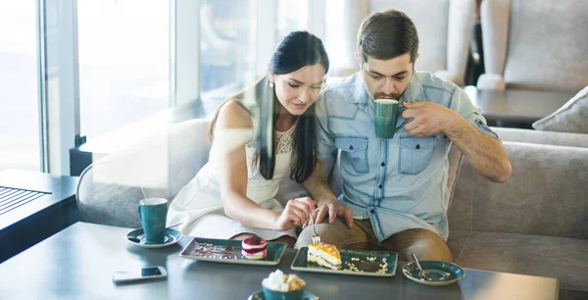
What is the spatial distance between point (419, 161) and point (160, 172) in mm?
658

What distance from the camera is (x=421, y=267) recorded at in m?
1.23

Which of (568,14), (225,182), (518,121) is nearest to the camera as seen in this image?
(225,182)

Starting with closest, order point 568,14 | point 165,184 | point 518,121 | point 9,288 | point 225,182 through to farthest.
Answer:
point 9,288 < point 225,182 < point 165,184 < point 518,121 < point 568,14

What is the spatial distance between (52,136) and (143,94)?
17.3 inches

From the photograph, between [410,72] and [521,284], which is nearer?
[521,284]

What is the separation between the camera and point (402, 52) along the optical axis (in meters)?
1.55

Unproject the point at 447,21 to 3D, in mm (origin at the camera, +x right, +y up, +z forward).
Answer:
(783, 658, 3629)

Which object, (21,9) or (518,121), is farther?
(518,121)

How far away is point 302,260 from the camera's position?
125 centimetres

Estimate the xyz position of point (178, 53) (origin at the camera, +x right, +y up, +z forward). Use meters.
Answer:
(-0.41, 0.34, 2.53)

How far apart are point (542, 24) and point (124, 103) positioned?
218 cm

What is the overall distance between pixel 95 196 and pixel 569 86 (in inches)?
101

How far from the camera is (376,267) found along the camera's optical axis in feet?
4.05

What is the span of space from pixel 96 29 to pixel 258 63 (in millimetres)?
739

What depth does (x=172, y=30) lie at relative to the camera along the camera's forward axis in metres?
2.51

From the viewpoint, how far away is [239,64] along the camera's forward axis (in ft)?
9.42

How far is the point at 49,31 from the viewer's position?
77.2 inches

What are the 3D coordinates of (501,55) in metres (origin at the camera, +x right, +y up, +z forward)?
(1.05, 0.48, 3.62)

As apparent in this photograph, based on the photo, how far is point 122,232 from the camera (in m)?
1.40

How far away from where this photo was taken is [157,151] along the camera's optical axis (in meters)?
1.84

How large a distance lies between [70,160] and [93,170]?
363 millimetres

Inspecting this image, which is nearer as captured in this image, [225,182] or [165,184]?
[225,182]
